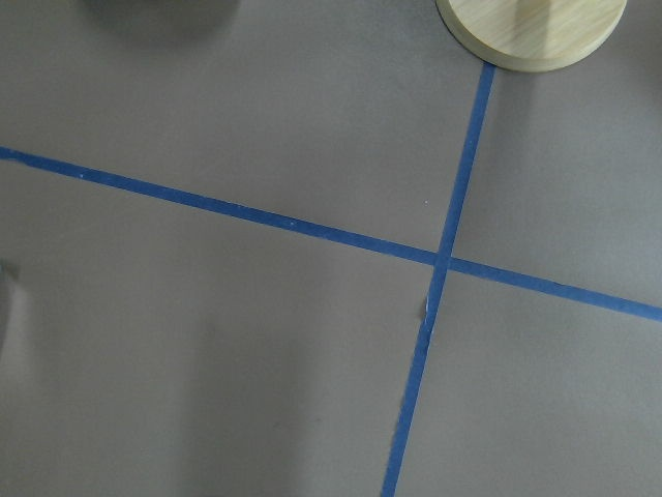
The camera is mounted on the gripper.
In this image, is the spot at (290,124) over 6 inches away from the camera?
A: No
B: Yes

B: Yes

In this image, is the spot at (468,71) over 6 inches away from the camera?
A: Yes
B: No

A: Yes

In this image, is the spot at (205,301) over 8.5 inches away from the camera?
A: No
B: Yes

B: Yes

In this image, is the spot at (52,77) over 23 inches away from the camera?
A: Yes
B: No

B: No

In this image, is the spot at (325,177) over 36 inches away from the camera?
A: Yes
B: No

B: No

